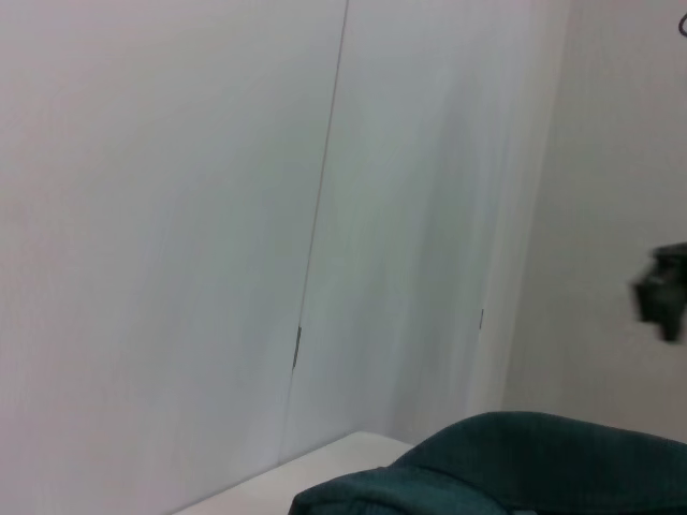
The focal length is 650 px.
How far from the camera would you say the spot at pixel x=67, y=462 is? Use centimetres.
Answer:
43.2
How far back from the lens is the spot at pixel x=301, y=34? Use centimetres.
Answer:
58.4
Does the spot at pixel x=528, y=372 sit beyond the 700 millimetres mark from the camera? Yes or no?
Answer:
yes
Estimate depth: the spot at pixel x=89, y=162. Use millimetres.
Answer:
407
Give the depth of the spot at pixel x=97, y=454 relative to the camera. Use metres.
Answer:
0.454
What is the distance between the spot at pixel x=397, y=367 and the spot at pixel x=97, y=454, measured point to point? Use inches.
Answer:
21.7
